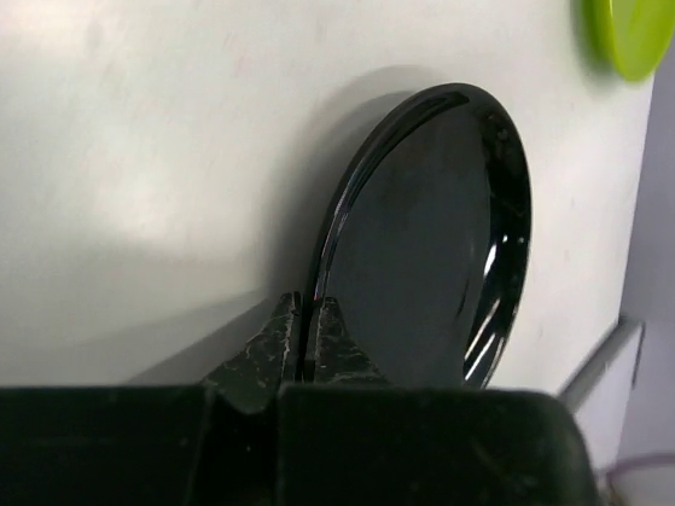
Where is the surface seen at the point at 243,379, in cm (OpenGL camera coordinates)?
(-1.6, -2.2, -8.2)

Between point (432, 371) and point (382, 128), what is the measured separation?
0.379ft

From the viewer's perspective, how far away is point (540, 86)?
0.244 metres

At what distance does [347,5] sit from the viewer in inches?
5.65

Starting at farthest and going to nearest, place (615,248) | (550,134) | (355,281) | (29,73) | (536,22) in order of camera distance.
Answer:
(615,248) → (550,134) → (536,22) → (355,281) → (29,73)

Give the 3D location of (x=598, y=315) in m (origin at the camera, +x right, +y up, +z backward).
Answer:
(0.227, -0.055, -0.414)

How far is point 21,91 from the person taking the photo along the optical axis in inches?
3.56

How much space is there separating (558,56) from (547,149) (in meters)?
0.049

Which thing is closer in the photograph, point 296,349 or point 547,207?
point 296,349

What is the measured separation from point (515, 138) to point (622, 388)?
0.452 meters

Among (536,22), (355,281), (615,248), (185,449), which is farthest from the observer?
(615,248)

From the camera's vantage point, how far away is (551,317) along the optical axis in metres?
0.329

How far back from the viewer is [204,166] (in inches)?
4.78

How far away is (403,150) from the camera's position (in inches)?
6.37

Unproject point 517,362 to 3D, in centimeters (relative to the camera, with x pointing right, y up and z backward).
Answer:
(11.5, -7.0, -30.3)

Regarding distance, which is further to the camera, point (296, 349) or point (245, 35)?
point (245, 35)

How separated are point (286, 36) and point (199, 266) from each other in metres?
0.068

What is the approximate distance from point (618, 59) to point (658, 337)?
360 mm

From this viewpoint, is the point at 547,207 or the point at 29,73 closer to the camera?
the point at 29,73

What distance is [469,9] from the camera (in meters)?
0.187

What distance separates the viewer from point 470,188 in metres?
0.200

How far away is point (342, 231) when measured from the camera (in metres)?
0.150
